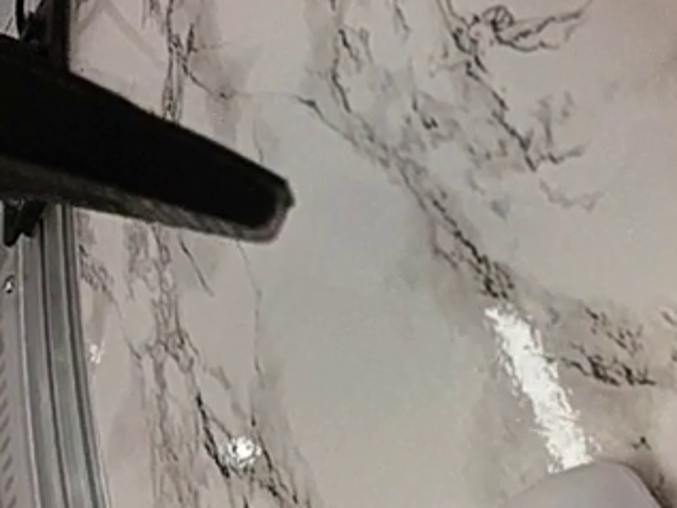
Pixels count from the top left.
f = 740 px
The camera sees point column 571, row 178 at a depth of 13.6 centimeters.
The camera sees point column 137, row 289 at a depth of 26.4 centimeters.
Between point column 67, row 223 and point column 210, row 37, the one that lies farther from the camera is point column 67, row 223.
Between point column 225, row 208 and point column 300, row 287, the greater distance from the camera belongs to point column 300, row 287.
Looking through the camera, point column 159, row 344 is about 24.4 centimeters away.
